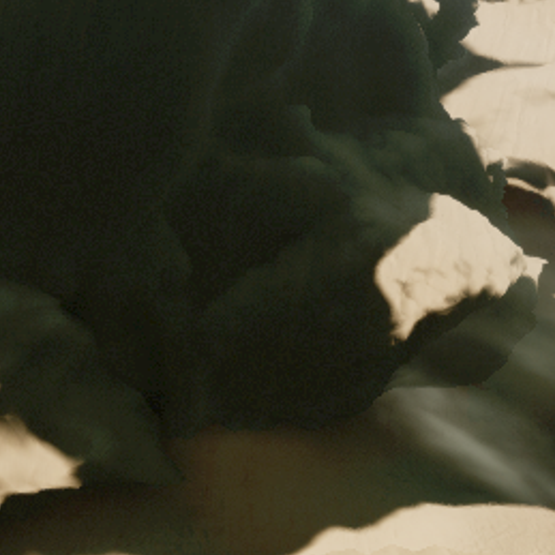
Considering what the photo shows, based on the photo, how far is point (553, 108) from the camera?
7224 centimetres

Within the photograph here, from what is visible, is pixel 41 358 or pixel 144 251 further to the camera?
pixel 144 251

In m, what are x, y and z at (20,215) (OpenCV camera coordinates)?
(-12.57, -2.98, 31.99)

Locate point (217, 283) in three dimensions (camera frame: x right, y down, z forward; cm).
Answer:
(-342, 41, 3643)

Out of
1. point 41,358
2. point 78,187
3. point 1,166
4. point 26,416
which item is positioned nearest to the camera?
point 26,416

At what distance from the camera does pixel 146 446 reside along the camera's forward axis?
29.7 meters

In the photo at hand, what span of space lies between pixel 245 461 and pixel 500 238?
16810 mm

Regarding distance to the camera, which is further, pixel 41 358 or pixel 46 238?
pixel 46 238

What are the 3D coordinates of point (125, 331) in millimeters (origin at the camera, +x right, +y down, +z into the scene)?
(-7959, 2788, 34296)

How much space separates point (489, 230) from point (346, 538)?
17.1 metres

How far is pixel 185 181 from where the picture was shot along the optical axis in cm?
3880

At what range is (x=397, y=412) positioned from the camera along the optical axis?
124 feet

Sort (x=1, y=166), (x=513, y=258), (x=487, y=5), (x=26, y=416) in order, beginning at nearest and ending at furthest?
(x=26, y=416), (x=1, y=166), (x=513, y=258), (x=487, y=5)

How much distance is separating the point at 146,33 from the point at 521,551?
27.8m

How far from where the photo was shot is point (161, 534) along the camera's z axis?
92.8 feet

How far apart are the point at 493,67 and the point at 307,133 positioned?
47.3 meters

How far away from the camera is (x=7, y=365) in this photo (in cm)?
2591

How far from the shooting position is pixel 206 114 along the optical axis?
33.8 meters

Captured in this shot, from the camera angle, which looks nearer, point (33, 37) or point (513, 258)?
point (33, 37)

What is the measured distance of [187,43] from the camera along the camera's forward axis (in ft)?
99.9

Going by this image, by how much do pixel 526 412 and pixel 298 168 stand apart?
20148 millimetres

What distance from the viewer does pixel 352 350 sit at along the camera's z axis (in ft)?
106

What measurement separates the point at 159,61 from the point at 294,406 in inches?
679
